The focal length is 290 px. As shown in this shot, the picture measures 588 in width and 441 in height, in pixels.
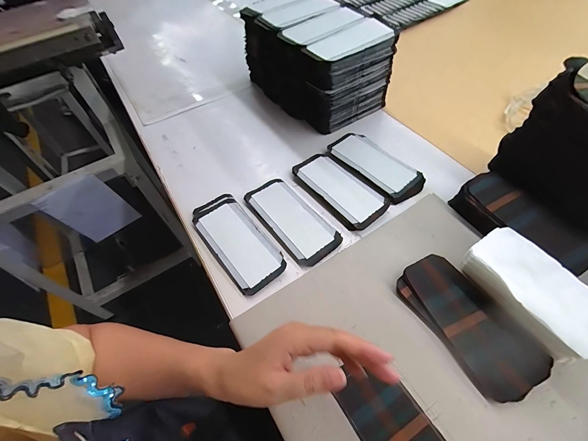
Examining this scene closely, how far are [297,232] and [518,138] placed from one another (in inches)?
13.44

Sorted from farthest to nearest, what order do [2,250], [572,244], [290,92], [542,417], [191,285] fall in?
[191,285]
[2,250]
[290,92]
[572,244]
[542,417]

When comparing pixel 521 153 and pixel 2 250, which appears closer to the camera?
pixel 521 153

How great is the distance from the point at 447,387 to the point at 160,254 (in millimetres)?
983

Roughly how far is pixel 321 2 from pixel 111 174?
1.995 ft

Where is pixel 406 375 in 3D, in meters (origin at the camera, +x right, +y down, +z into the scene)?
(0.127, 0.175, 0.326)

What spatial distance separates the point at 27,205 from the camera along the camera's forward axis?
650mm

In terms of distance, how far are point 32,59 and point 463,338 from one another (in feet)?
2.769

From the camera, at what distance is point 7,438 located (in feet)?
0.592

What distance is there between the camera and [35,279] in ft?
2.560

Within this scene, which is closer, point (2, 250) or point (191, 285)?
point (2, 250)

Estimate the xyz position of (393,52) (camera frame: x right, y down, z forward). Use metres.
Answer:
(0.178, -0.300, 0.515)

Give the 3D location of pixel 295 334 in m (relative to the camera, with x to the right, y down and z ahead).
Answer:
(0.001, 0.099, 0.249)

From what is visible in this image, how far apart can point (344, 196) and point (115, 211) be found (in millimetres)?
643

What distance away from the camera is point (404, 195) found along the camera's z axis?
1.528 feet

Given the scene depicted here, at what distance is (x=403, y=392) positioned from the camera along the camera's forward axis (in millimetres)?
314

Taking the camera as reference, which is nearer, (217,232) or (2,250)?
(217,232)

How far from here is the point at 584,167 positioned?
1.141 feet

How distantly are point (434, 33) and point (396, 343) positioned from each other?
2.464 feet

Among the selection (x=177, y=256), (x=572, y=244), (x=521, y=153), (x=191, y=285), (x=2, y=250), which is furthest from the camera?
(x=191, y=285)

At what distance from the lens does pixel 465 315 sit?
1.135 ft

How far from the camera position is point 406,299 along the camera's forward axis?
1.206ft

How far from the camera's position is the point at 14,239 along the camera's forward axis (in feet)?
2.285
